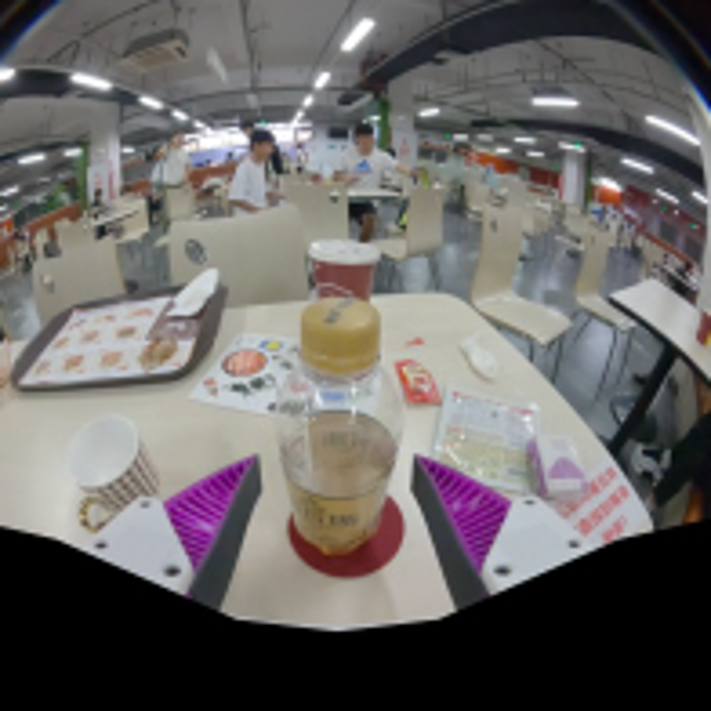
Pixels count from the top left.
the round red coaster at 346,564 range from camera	19.2 centimeters.
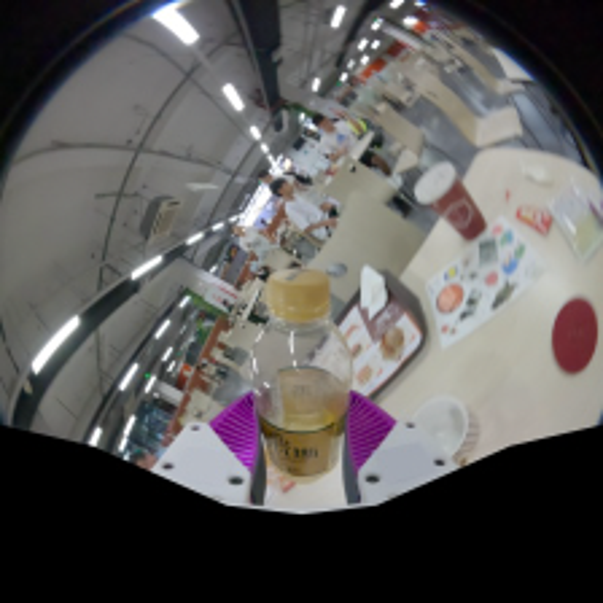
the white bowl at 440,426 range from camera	22.0 centimeters.
